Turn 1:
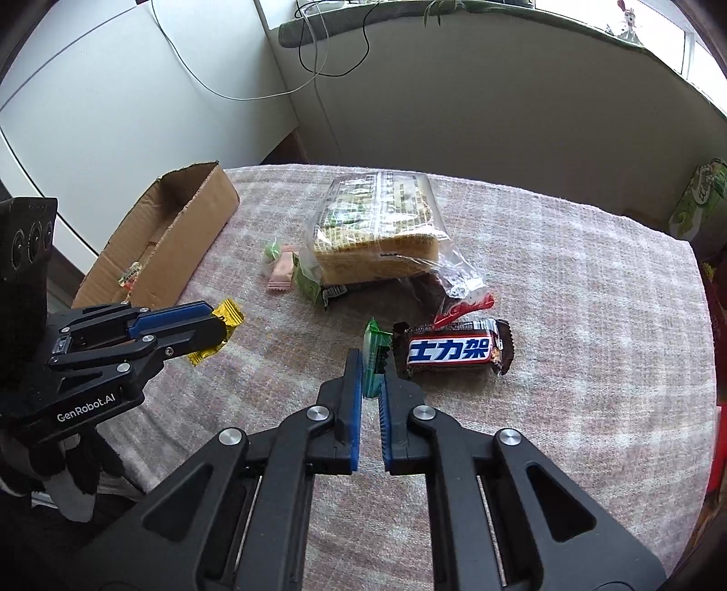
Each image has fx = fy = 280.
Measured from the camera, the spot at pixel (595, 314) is 165 millimeters away.
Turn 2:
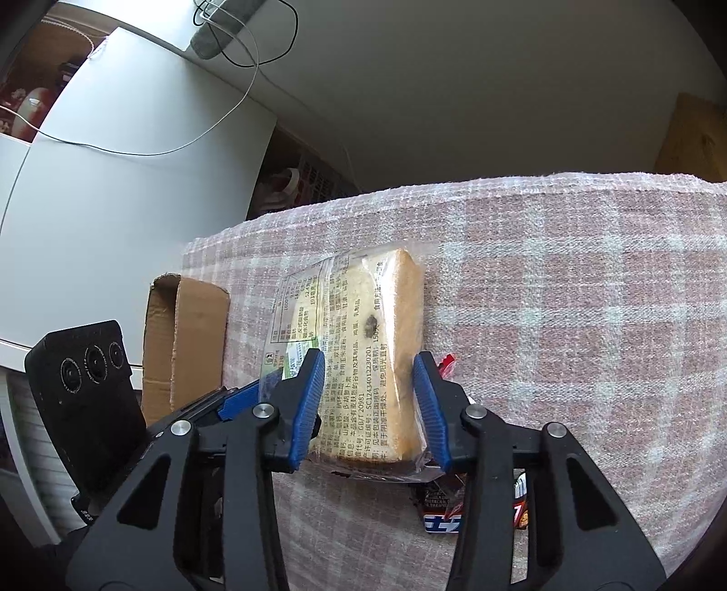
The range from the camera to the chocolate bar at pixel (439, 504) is 110 millimeters.
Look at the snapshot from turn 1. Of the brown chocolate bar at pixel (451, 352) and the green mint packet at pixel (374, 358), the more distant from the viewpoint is the brown chocolate bar.
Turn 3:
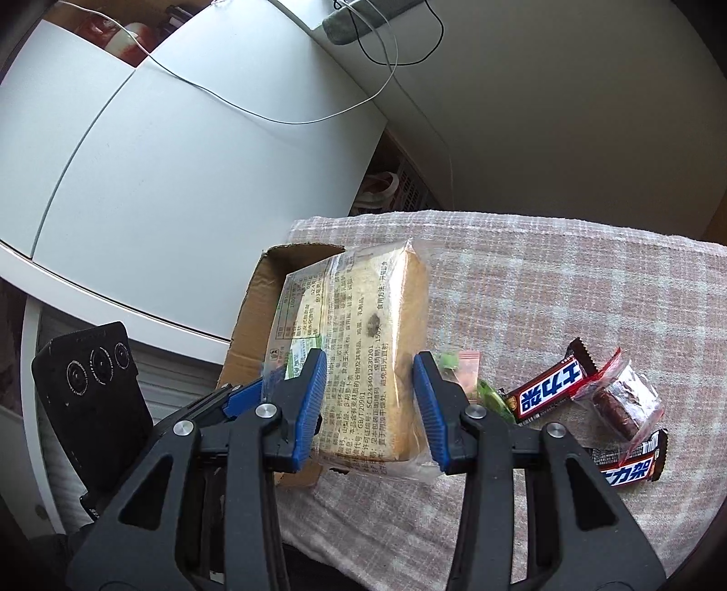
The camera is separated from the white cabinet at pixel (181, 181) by 324 millimeters.
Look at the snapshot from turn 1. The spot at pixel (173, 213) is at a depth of 346 millimeters.
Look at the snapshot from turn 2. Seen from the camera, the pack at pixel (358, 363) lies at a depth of 118 millimeters.
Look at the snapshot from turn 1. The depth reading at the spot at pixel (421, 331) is 173 millimeters.
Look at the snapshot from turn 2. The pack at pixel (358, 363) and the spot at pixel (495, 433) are 66 millimeters apart.
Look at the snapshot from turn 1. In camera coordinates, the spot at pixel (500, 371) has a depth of 154 millimeters.
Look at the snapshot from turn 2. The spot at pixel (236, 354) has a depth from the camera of 258 millimeters.
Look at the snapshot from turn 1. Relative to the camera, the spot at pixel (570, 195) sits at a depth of 553 millimeters.
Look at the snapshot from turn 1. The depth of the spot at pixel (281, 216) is 285 millimeters.
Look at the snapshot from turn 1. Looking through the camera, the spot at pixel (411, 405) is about 86 millimeters away.
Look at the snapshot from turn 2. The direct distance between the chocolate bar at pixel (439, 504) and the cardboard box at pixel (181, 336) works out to 252 millimeters.
